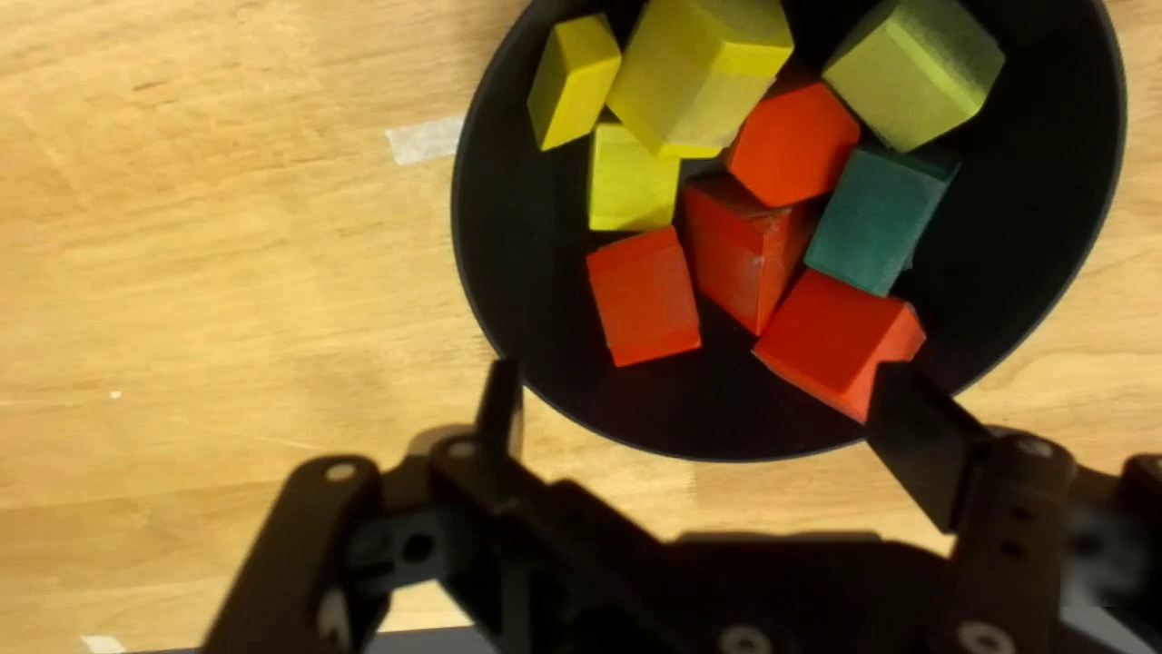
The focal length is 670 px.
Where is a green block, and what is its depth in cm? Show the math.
Position in the image: (879, 222)
Endpoints: (846, 282), (907, 154)
Size in pixels = √((907 - 846)² + (282 - 154)²) = 142 px
Real size ≈ 4.2 cm
Depth = focal length × real size / size in pixels = 670 × 4.2 / 142 = 19.8 cm
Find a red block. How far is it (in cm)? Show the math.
Position in the image: (835, 337)
Endpoints: (809, 393), (867, 294)
Size in pixels = √((867 - 809)² + (393 - 294)²) = 115 px
Real size ≈ 3.6 cm
Depth = focal length × real size / size in pixels = 670 × 3.6 / 115 = 21.0 cm
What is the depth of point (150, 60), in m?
0.218
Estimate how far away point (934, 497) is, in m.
0.135
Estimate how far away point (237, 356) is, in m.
0.293
